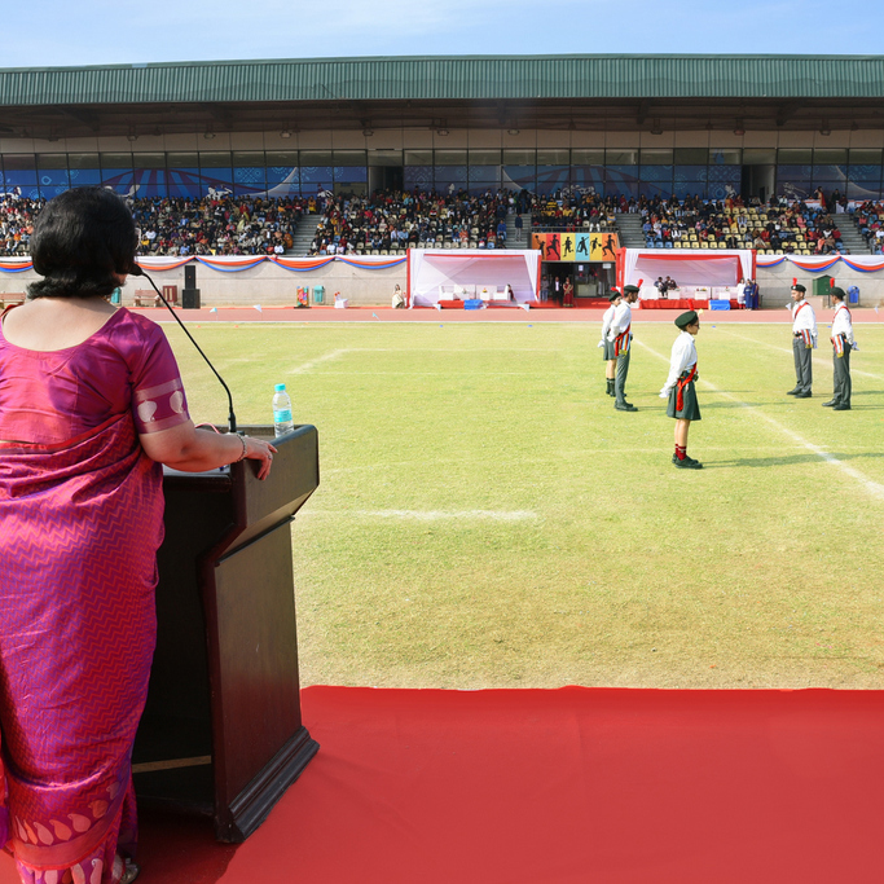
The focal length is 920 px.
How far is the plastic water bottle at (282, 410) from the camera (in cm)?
328.9
